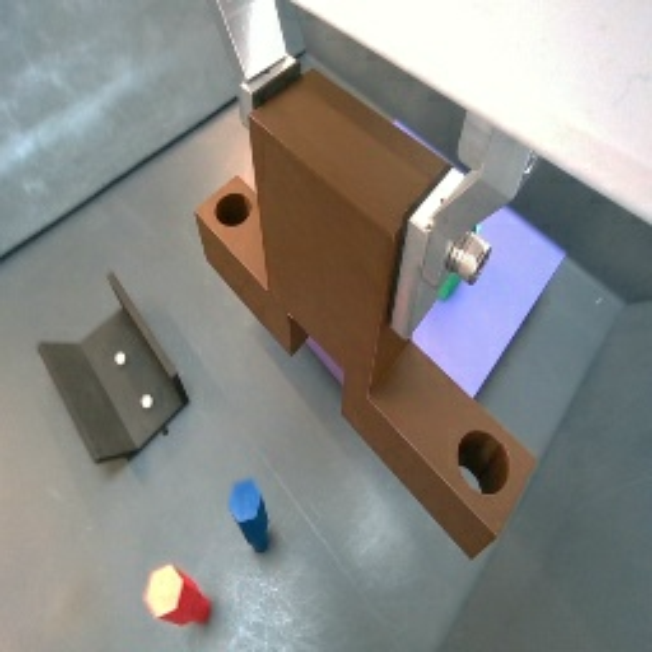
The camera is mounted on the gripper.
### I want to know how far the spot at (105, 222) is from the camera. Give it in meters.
~0.491 m

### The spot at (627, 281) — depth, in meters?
~0.440 m

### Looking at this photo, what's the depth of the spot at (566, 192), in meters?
~0.456 m

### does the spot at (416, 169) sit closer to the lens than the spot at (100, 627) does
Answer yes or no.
yes

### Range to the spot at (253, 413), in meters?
~0.391 m

